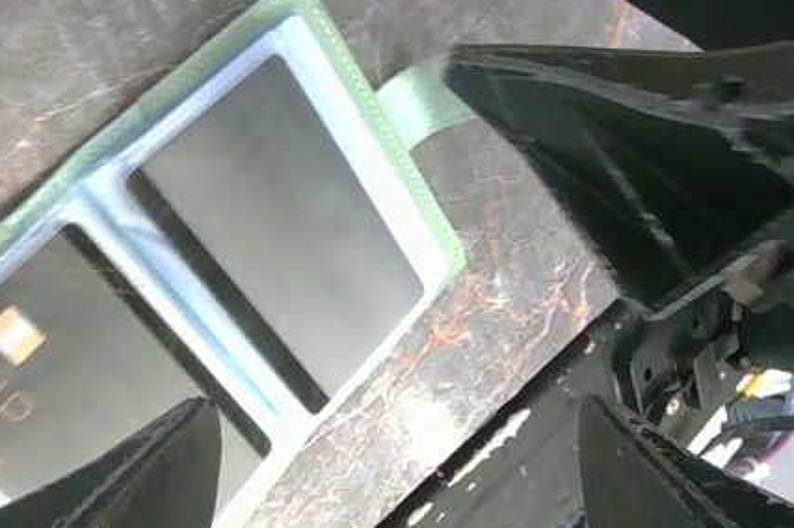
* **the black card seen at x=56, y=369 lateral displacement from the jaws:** 0.080m left
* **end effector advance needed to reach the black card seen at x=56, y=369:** 0.029m
